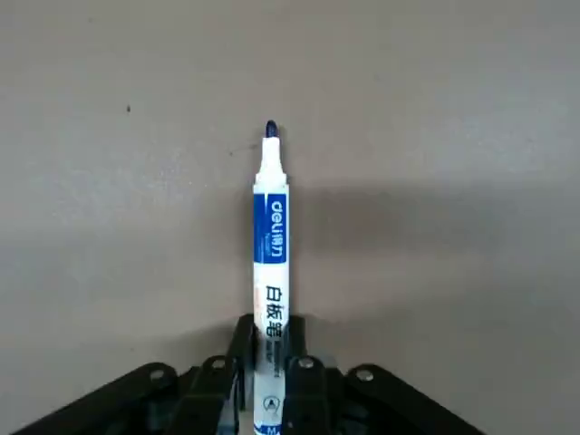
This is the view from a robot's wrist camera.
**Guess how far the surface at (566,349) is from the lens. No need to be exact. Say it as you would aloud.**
Sixteen centimetres.

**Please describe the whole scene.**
A black gripper at the bottom of the view holds a white and blue Deli whiteboard marker upright in the image, with its dark blue tip exposed. Behind it is a plain, greyish-beige surface with soft shadows and a few tiny dark specks.

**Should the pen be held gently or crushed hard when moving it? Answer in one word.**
Gently

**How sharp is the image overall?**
Somewhat soft and slightly grainy

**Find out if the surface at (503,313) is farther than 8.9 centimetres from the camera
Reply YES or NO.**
YES.

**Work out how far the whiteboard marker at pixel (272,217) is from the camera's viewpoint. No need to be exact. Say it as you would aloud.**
Fourteen centimetres.

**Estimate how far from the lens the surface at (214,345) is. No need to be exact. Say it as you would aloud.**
Sixteen centimetres.

